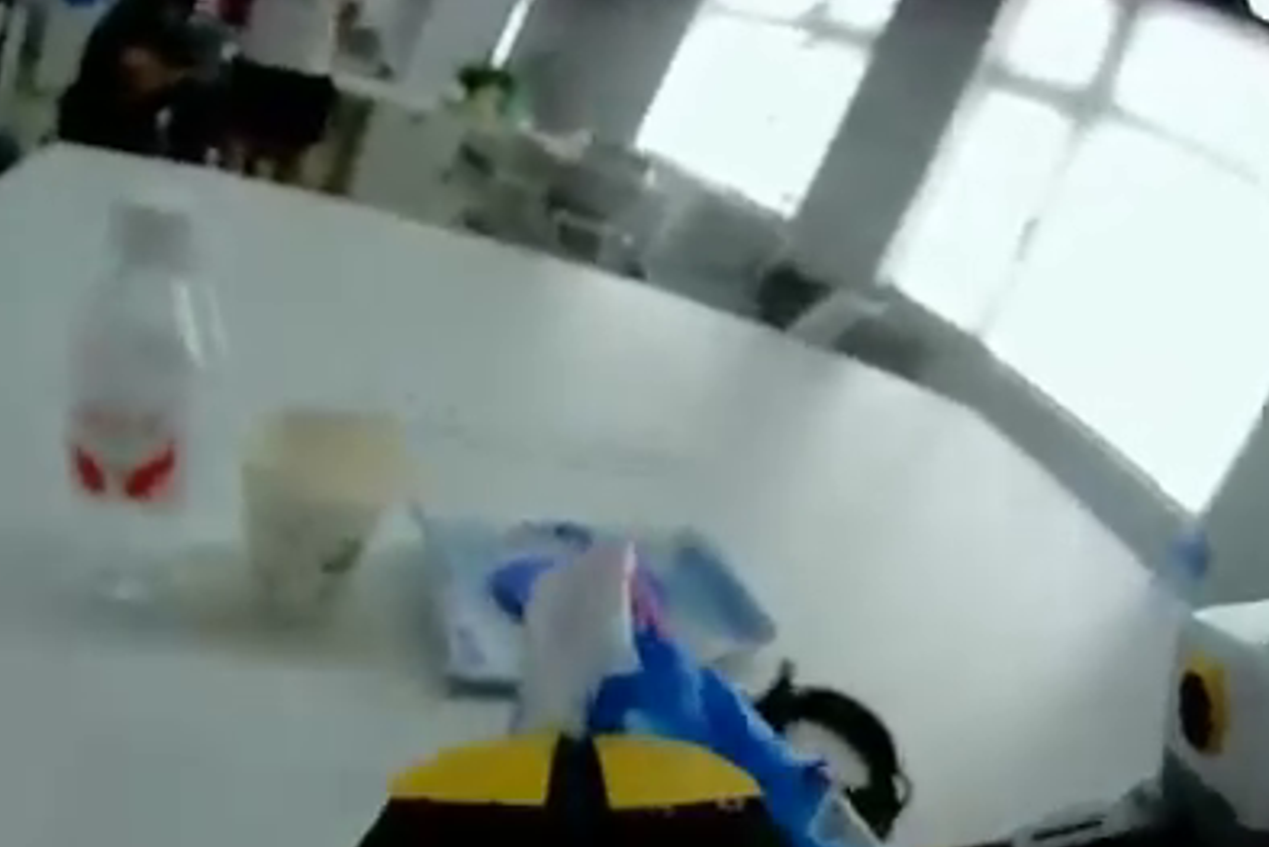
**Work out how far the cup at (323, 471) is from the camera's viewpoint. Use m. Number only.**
0.283

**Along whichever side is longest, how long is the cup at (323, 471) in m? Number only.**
0.090

